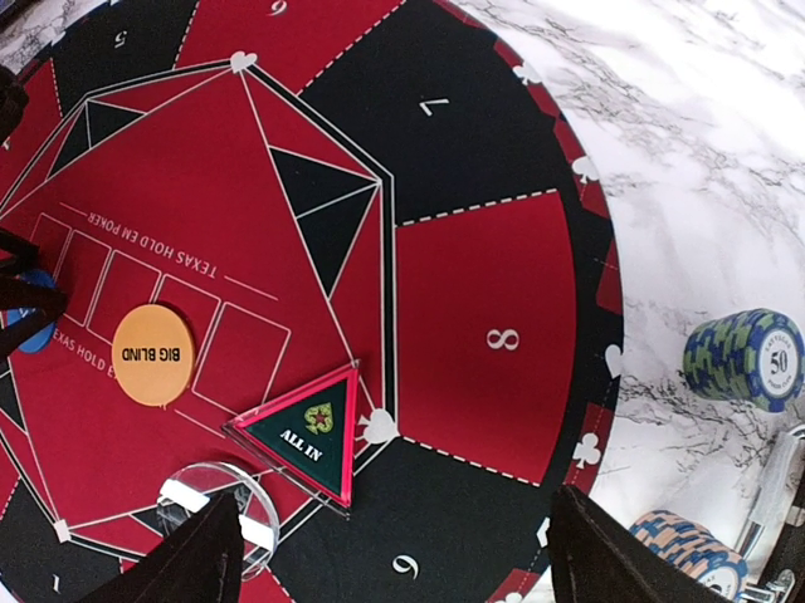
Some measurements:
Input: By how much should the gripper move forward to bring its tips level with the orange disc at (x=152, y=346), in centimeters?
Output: 9.6 cm along the approach axis.
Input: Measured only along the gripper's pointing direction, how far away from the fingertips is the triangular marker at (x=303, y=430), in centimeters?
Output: About 7.3 cm, forward only.
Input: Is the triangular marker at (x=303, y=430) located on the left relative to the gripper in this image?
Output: yes
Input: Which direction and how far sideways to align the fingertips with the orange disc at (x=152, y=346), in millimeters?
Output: 115 mm left, approximately.
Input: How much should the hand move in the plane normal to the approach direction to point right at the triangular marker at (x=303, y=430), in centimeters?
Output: Shift 3.8 cm left and 4.0 cm down.
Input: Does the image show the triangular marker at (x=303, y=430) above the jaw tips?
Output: Yes.
